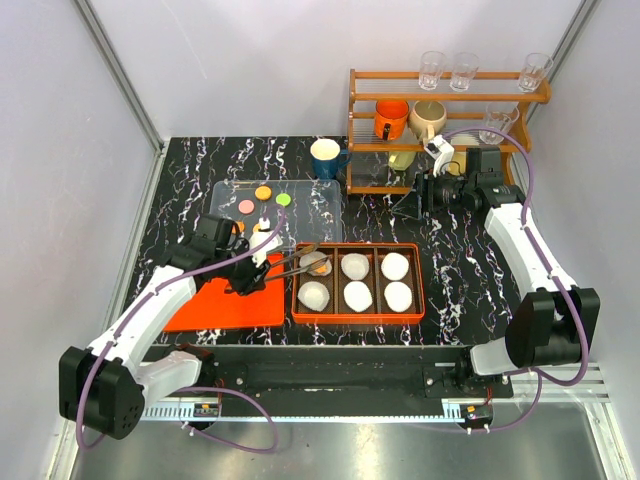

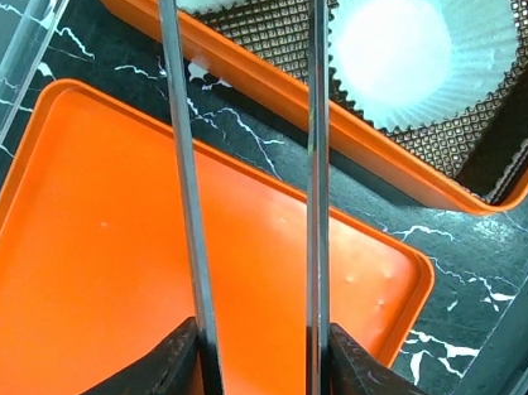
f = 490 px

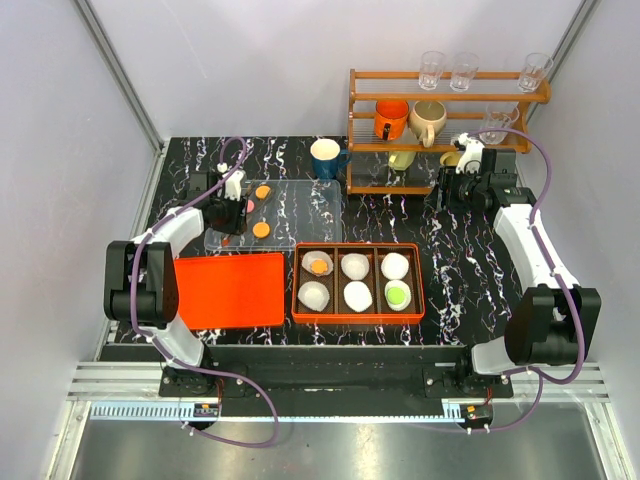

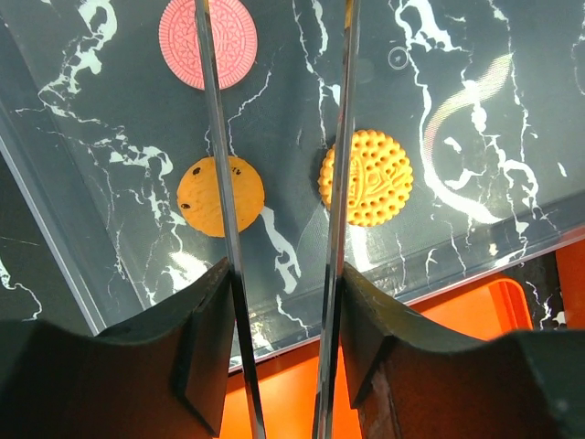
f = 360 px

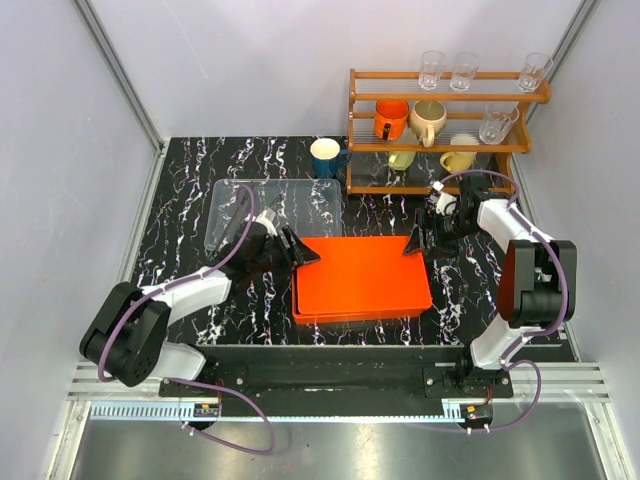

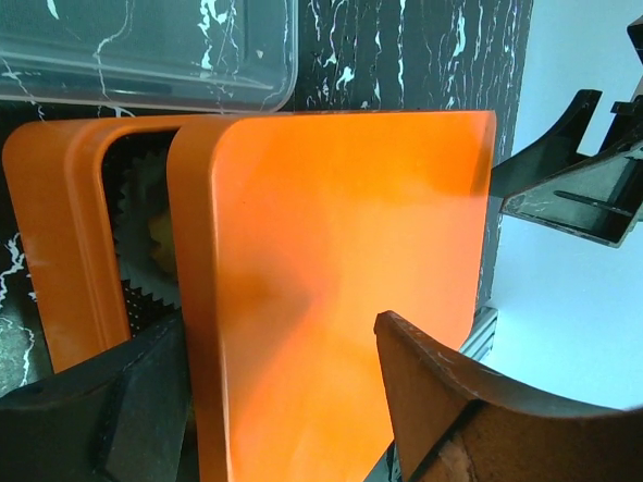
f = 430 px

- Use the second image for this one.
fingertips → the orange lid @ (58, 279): 13.9 cm.
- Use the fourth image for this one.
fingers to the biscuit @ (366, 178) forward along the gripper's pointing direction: 5.0 cm.
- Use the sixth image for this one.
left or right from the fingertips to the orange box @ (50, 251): Left.
